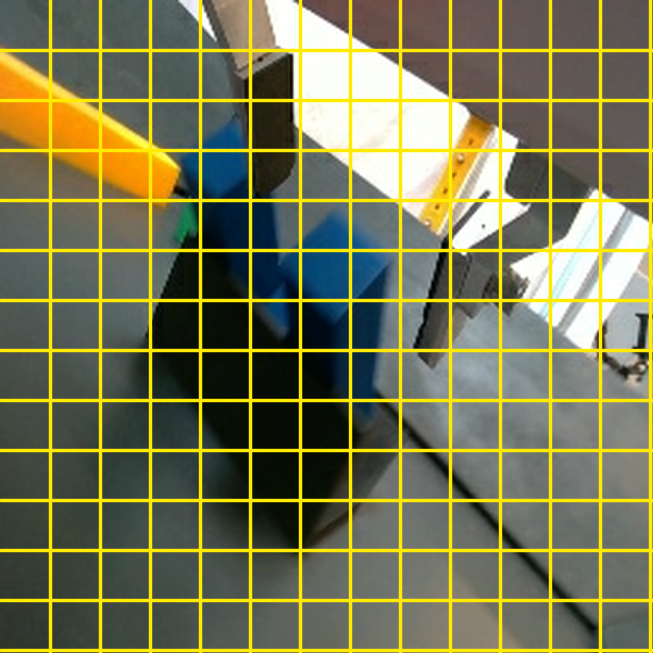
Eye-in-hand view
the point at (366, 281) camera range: 0.14 m
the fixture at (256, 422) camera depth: 0.17 m
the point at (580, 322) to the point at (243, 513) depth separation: 0.33 m
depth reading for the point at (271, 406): 0.17 m
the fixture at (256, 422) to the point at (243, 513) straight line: 0.03 m
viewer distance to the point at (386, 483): 0.27 m
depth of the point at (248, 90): 0.14 m
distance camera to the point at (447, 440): 0.37 m
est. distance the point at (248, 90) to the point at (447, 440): 0.31 m
